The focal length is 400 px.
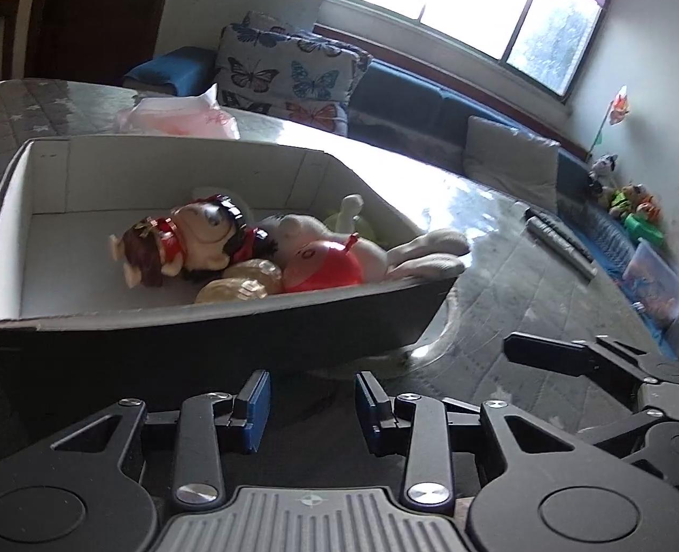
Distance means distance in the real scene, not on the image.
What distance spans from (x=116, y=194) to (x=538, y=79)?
127.84 inches

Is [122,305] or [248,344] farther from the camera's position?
[122,305]

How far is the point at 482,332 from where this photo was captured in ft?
1.160

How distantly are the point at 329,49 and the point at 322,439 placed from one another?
66.49 inches

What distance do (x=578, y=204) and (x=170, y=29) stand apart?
253.4 cm

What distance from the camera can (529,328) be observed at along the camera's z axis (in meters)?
0.391

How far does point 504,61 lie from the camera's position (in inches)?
97.26

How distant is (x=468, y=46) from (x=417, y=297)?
2838mm

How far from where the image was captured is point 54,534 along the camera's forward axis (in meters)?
0.040

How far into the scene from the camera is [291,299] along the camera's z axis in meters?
0.188

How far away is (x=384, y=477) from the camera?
0.206 metres

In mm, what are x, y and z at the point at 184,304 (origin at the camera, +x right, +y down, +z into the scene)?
(-101, 18, 248)

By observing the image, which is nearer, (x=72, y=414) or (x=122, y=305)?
(x=72, y=414)

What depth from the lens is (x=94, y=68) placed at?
1.787 meters

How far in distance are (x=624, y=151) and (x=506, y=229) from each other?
2.293m

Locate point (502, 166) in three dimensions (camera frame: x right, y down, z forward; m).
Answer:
(0.866, -0.577, 1.931)

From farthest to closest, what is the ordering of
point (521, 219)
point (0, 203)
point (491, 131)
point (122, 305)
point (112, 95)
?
1. point (491, 131)
2. point (521, 219)
3. point (112, 95)
4. point (122, 305)
5. point (0, 203)

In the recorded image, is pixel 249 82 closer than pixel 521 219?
No

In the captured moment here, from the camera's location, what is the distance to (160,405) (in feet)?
0.632

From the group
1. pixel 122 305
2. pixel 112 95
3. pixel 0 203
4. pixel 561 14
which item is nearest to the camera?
pixel 0 203

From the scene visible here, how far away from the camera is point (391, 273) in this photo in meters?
0.258

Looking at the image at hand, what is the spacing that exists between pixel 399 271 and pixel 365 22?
8.370ft

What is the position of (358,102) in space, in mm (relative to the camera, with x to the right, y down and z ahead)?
(103, -850, 1833)
